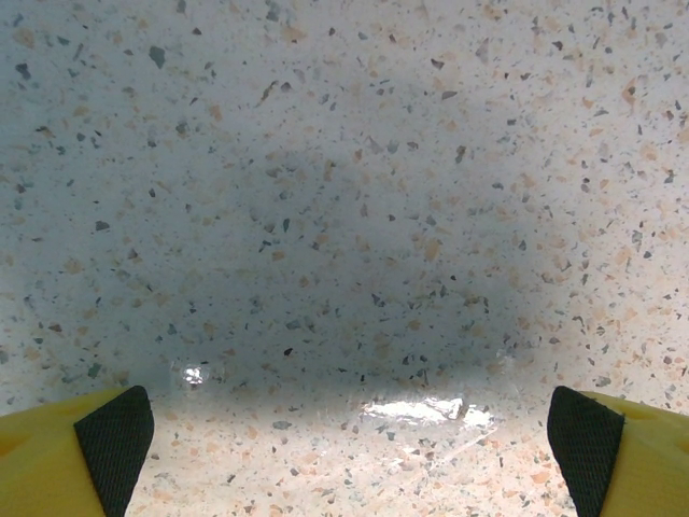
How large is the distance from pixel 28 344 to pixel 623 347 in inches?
6.08

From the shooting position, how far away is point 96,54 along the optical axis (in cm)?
9.0

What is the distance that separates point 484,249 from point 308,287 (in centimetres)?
4.6

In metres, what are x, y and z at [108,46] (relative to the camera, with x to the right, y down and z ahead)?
(-0.051, -0.046, 0.090)

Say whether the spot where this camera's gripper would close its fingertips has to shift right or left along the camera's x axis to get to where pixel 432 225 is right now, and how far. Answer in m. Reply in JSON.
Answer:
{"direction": "right", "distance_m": 0.021}

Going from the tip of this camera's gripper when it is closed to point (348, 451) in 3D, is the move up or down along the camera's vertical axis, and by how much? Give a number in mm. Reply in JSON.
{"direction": "down", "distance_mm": 18}

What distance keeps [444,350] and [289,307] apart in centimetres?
4.2

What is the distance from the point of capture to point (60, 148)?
0.300ft

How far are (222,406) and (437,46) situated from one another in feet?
0.335

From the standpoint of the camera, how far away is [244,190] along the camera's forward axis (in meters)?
0.098

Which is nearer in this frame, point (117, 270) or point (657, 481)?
point (657, 481)

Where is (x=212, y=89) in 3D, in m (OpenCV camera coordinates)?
(-0.030, -0.038, 0.094)

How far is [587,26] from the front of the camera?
0.102 meters

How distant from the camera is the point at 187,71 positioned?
9.2 cm

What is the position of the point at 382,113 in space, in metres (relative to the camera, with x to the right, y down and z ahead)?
(0.009, -0.034, 0.099)

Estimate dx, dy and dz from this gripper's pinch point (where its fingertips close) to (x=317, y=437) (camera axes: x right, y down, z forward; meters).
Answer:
(-0.008, 0.013, 0.017)

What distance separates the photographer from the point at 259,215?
9.9 cm

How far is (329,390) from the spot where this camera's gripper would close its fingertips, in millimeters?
16

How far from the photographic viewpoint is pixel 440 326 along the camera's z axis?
109 millimetres

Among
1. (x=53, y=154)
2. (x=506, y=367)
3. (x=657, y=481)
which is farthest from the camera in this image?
(x=506, y=367)

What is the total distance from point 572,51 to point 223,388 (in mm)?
120

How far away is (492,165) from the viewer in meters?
0.104

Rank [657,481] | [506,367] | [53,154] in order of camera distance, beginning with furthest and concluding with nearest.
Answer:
[506,367], [53,154], [657,481]

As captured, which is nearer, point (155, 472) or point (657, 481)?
point (657, 481)

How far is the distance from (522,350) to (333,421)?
5.4 cm

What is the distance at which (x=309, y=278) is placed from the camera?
0.338 ft
